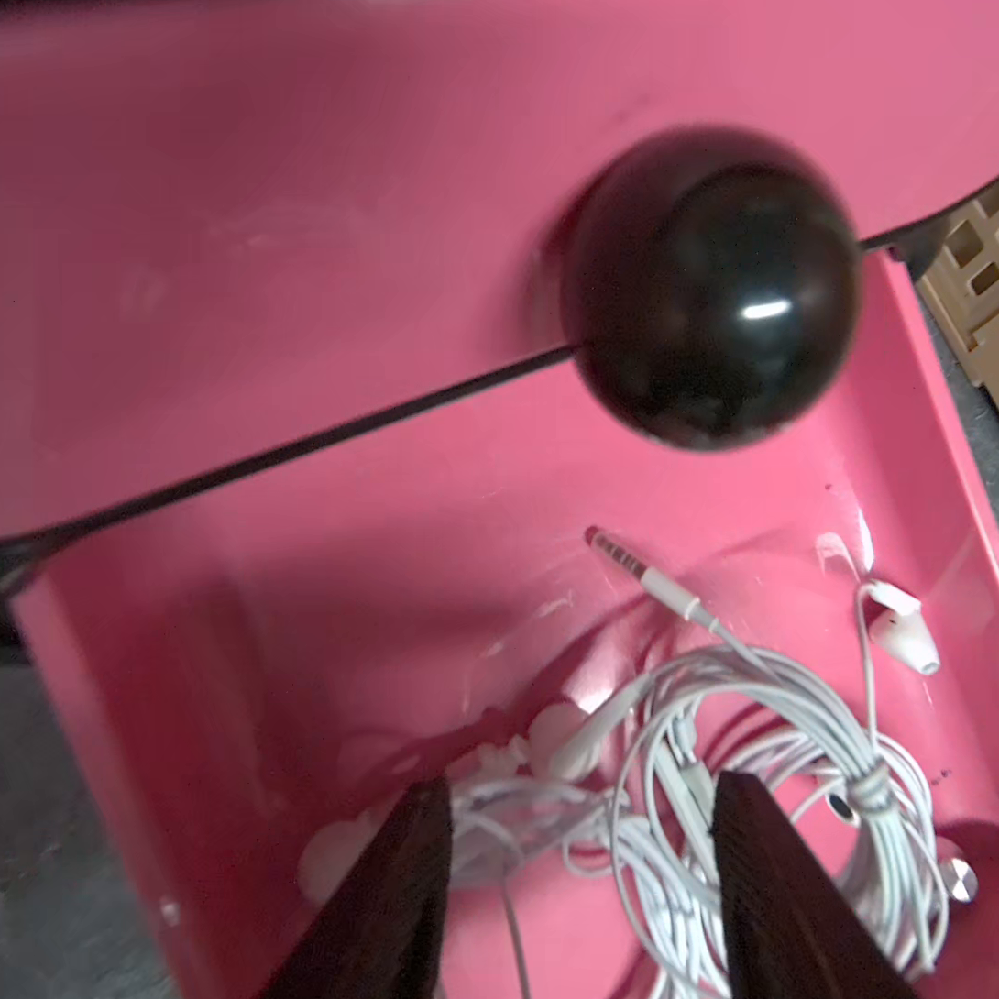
Q1. Which direction and how far sideways to align the fingertips with the open drawer at [995, 637], in centimetres?
A1. 9.9 right

Q2. Which direction and how far sideways to align the fingertips with the white earphones at [757, 738], in centimetres?
A2. 4.2 right

Q3. The open drawer at [995, 637] — depth, in centimetres?
A3. 14.9

Q4. In gripper-forward terms, how far away is the white earphones at [757, 738] from the tips, in centimetres?
A4. 4.1

